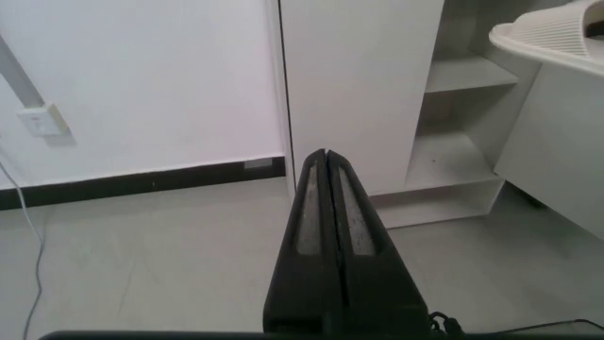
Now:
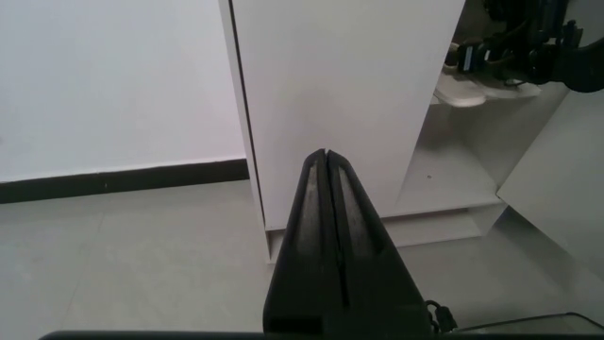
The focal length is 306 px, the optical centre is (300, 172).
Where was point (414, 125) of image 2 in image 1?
[417, 103]
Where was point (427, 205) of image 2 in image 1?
[433, 181]
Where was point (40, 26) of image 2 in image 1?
[120, 50]
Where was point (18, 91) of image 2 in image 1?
[95, 102]
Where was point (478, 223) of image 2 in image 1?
[479, 201]
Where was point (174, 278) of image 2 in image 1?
[219, 255]
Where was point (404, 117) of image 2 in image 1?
[408, 97]
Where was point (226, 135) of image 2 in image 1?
[259, 135]
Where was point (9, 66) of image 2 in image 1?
[92, 82]
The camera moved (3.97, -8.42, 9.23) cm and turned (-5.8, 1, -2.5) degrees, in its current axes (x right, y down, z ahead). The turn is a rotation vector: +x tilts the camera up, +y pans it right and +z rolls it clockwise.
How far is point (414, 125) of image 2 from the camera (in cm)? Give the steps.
Match in image 1: (417, 103)
Lens distortion: small
Without the rotation = (417, 103) rotated by (5.8, -1, 2.5) degrees = (418, 75)
Parallax in y = 75 − 125 = -50 px
Pixels from centre = 75 − 172 = -97 px
Depth = (focal length × move down − pixels from centre × move ahead) / parallax = (306 × (-8.42) − (-97) × 9.23) / (-50) = (-2576.52 − (-895.31)) / (-50) = -1681.21 / (-50) = 33.6 cm
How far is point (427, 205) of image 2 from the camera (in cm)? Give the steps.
Match in image 1: (433, 181)
Lens distortion: small
Without the rotation = (433, 181) rotated by (5.8, -1, 2.5) degrees = (427, 156)
Parallax in y = 156 − 205 = -49 px
Pixels from centre = 156 − 172 = -16 px
Depth = (focal length × move down − pixels from centre × move ahead) / parallax = (306 × (-8.42) − (-16) × 9.23) / (-49) = (-2576.52 − (-147.68)) / (-49) = -2428.84 / (-49) = 49.6 cm
